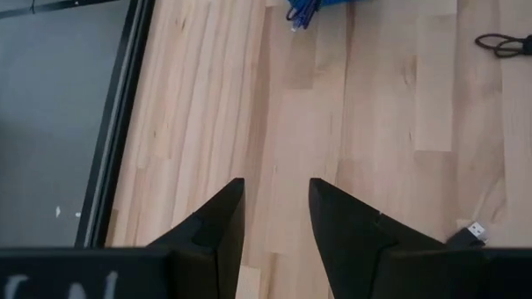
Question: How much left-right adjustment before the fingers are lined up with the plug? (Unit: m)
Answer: right: 0.236

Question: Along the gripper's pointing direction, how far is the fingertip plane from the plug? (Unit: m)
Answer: 0.168

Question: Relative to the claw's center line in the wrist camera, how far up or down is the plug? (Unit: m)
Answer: down: 0.150

